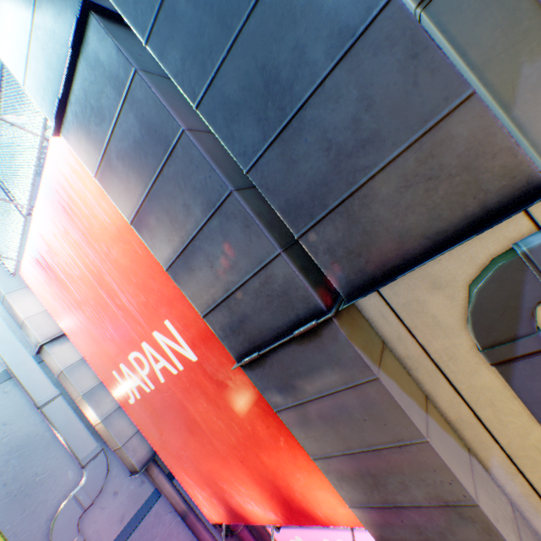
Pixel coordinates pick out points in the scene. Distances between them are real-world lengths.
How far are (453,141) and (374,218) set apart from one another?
442mm

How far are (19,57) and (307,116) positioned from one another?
2.60 m

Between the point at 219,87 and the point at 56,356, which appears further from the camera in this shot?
the point at 56,356

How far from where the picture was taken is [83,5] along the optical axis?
1.71 metres

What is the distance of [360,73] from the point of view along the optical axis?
1.21 metres

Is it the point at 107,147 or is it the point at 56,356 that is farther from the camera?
the point at 56,356

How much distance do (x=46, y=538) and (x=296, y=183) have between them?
5484 millimetres

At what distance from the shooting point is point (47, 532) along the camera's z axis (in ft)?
11.8

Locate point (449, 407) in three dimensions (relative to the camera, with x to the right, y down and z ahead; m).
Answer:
(1.36, 1.04, 2.05)

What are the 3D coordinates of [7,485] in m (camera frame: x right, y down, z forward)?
(-3.49, 2.85, 3.59)

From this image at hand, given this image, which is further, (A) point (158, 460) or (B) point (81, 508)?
(A) point (158, 460)

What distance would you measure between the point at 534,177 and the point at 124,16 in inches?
92.3

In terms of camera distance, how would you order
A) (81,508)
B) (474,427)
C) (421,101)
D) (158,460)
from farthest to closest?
(158,460), (81,508), (474,427), (421,101)

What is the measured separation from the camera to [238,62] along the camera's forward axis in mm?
1439

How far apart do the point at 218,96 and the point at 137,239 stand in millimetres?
1678

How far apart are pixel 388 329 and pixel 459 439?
0.94 meters

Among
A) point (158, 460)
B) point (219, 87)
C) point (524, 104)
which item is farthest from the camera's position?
point (158, 460)

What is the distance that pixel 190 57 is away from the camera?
5.08ft

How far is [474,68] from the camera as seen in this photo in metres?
1.27

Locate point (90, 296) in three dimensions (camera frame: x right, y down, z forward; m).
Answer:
(-2.34, 0.34, 3.52)

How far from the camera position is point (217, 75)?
4.97ft

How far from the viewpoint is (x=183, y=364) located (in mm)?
3084

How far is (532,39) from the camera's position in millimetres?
1158
